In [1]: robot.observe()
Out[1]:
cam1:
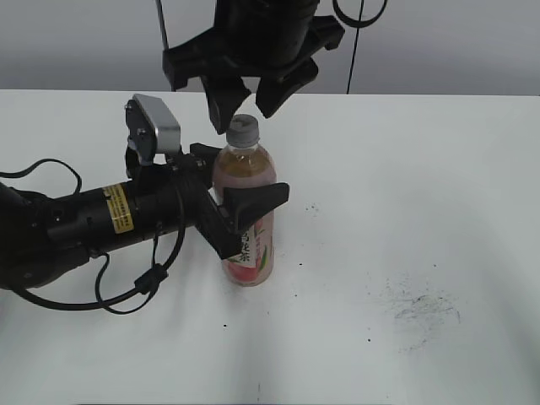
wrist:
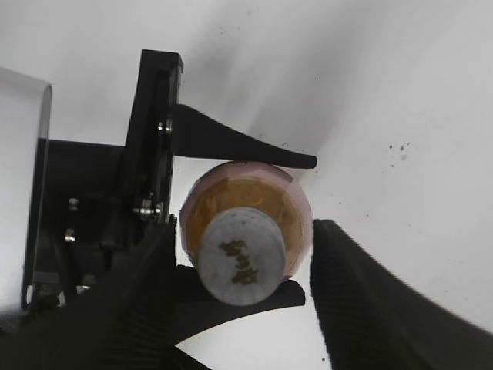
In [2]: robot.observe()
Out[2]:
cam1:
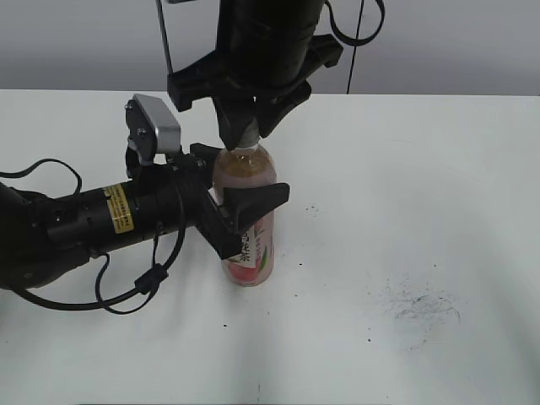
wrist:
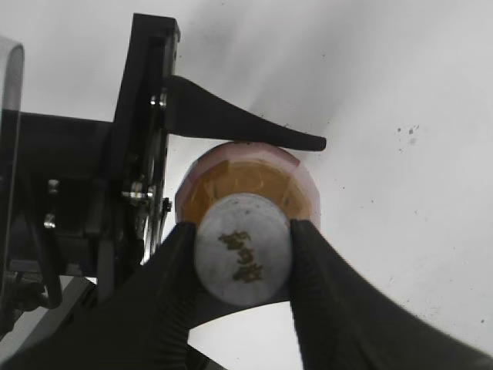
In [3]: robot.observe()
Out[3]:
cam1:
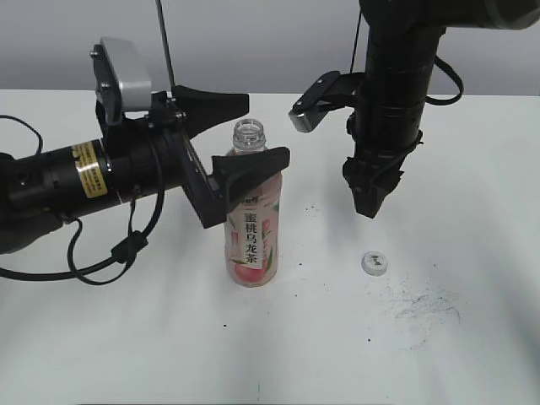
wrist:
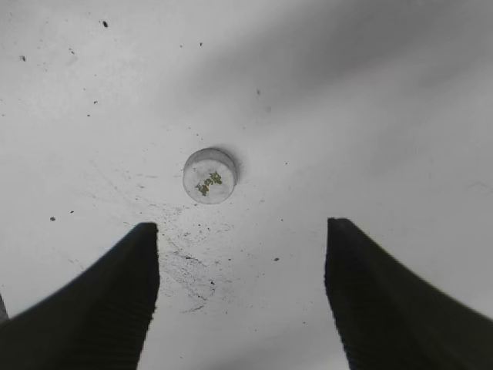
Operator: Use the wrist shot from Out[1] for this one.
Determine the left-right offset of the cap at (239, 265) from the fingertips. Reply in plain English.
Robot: Roughly 2 millimetres to the left.
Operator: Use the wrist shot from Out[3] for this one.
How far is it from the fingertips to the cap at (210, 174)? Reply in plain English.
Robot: The gap is 86 millimetres.
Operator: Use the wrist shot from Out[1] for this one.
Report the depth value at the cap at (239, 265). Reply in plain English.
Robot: Looks like 119 millimetres.
